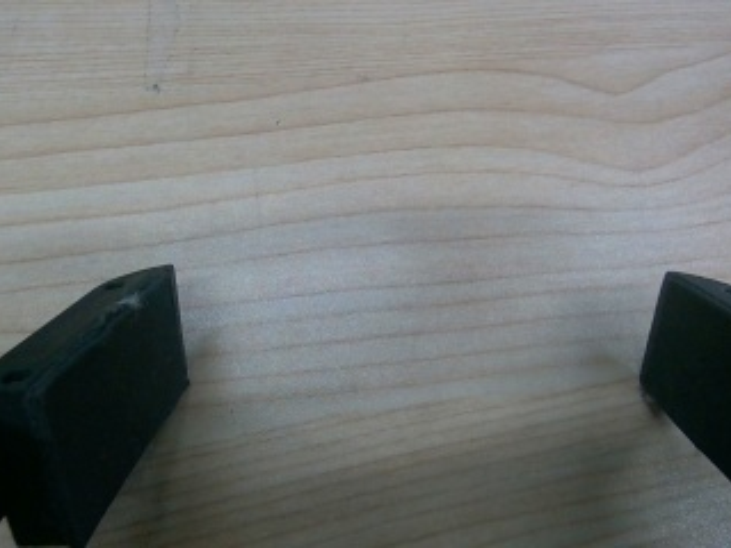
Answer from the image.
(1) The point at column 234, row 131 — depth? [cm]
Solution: 12.4
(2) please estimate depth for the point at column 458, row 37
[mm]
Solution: 138
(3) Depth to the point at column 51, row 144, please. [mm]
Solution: 122
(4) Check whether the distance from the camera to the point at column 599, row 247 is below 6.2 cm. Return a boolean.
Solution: False
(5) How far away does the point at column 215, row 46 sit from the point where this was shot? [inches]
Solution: 5.4
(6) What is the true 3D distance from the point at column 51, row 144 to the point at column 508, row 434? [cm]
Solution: 12.5
